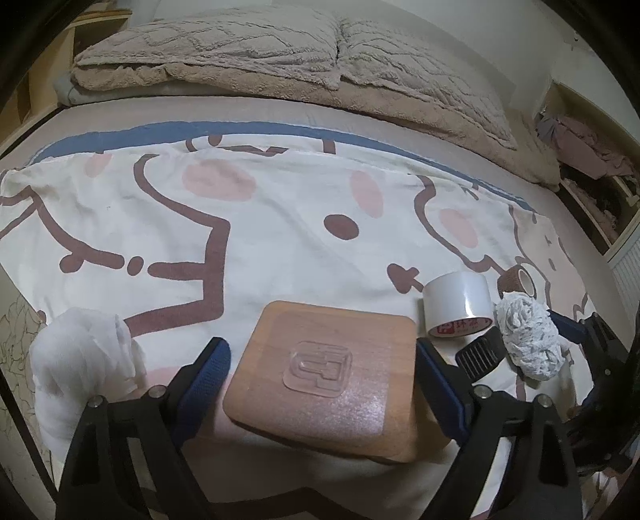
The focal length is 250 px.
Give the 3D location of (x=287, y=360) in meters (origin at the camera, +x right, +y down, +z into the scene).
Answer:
(-0.012, 0.036, 0.096)

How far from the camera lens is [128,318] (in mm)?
101

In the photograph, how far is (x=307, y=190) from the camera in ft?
0.590

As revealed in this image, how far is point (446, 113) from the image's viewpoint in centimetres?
49.3

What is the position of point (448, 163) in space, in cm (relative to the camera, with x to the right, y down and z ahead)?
(25.3, -21.5, 39.2)

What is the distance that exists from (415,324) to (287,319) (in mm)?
58

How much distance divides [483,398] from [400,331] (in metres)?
0.047

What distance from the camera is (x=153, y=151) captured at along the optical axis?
17.5 centimetres

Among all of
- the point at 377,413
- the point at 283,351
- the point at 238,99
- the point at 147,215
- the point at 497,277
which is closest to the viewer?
the point at 377,413

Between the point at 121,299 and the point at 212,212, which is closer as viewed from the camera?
the point at 121,299

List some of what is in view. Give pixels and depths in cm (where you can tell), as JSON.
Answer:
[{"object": "crumpled white tissue", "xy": [80, 360]}, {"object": "cartoon-print blanket", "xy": [280, 224], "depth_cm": 16.0}, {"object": "square wooden lid", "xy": [324, 376], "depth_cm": 9.0}]

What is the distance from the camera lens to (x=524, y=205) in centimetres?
37.7

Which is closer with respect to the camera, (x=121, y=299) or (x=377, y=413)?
(x=377, y=413)

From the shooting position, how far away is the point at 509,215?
250 mm

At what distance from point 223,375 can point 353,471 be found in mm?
74

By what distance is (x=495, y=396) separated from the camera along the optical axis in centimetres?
6.1

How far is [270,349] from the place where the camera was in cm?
10.1

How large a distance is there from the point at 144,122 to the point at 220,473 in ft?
1.399
